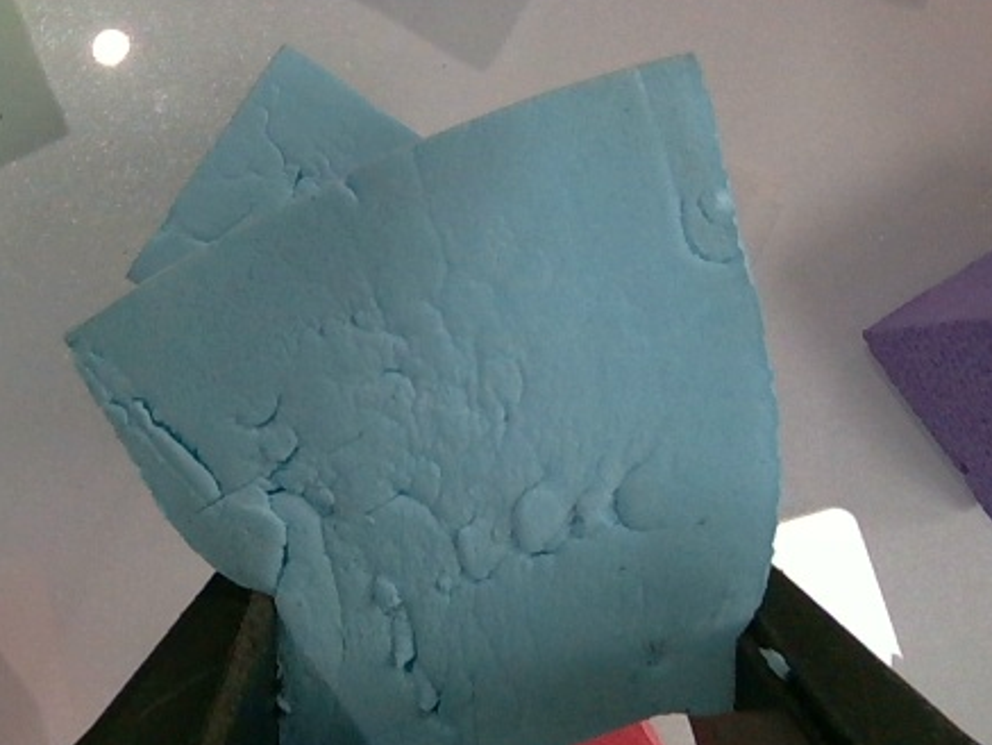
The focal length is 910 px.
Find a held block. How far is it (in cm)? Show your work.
Location: (461, 473)
Edges: (368, 162), (573, 742)
Apparent span = sqrt((573 - 368)**2 + (742 - 162)**2) = 615 px
Actual span ~ 5.7 cm
Depth = focal length * actual span / apparent span = 910 * 5.7 / 615 = 8.4 cm
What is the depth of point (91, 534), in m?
0.248
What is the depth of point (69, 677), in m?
0.244
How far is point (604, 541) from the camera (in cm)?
8.2
